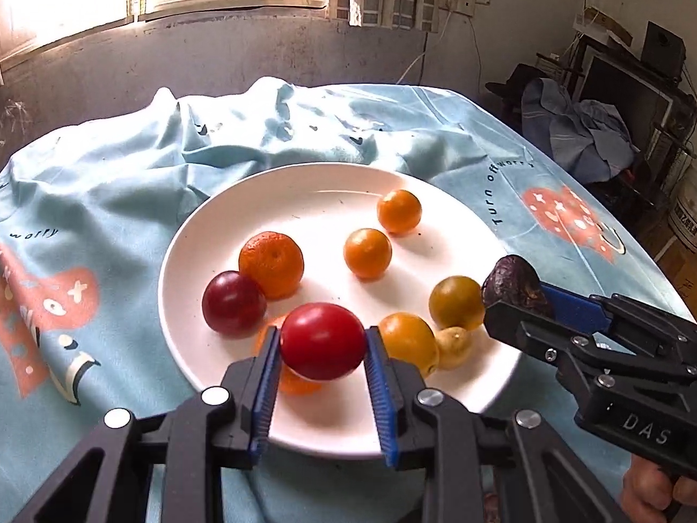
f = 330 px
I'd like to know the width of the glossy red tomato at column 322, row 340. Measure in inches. 1.1
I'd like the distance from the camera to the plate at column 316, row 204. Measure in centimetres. 29.4
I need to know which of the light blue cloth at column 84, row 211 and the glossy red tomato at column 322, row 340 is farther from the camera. light blue cloth
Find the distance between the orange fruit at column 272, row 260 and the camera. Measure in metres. 0.208
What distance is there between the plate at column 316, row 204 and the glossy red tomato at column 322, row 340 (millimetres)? 204
